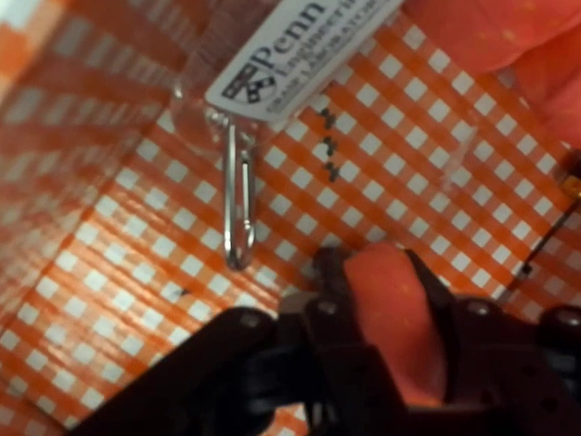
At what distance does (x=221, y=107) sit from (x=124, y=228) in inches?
2.16

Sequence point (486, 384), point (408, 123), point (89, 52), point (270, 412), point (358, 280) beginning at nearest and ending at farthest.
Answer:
point (89, 52), point (486, 384), point (270, 412), point (358, 280), point (408, 123)

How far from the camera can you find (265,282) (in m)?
0.18

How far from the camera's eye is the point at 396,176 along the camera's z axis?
176mm

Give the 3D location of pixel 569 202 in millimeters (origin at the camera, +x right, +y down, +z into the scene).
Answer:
(95, -5, 190)

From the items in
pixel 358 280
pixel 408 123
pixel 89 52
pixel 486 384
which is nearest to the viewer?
pixel 89 52

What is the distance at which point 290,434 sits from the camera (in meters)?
0.19

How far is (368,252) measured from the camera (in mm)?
161

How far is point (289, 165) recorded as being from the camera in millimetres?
168

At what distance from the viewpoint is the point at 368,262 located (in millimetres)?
154

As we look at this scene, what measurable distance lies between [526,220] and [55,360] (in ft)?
0.54

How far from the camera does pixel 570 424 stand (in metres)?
0.08

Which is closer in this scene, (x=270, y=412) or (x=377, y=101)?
(x=270, y=412)

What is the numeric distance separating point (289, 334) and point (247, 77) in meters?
0.06

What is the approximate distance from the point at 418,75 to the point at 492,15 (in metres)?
0.04

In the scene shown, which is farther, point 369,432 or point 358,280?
point 358,280

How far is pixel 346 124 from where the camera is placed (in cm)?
16.8

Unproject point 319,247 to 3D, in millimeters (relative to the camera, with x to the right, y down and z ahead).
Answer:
(9, 9, 177)

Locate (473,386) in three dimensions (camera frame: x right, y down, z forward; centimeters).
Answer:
(3.5, 3.2, 10.5)

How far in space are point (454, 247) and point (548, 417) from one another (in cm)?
10.5

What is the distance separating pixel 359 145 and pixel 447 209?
3.8 centimetres

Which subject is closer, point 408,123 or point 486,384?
point 486,384

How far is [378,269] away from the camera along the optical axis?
0.492ft
